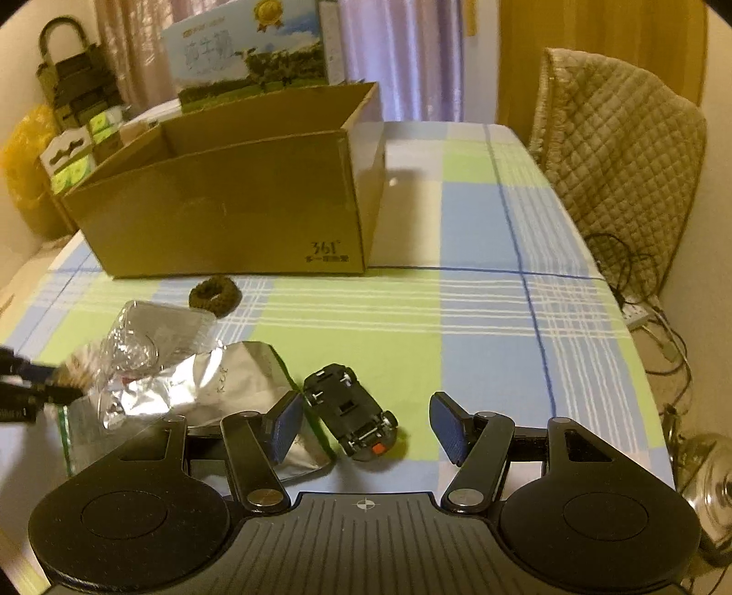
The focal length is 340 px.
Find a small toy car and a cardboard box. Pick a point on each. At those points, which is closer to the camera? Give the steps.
Small toy car: at (364, 430), depth ≈ 17.1 cm
Cardboard box: at (273, 182), depth ≈ 23.5 cm
Comparison: 17.1 < 23.5
Closer: small toy car
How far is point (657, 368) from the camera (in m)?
0.521
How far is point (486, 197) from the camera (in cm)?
37.5
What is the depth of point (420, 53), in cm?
106.1
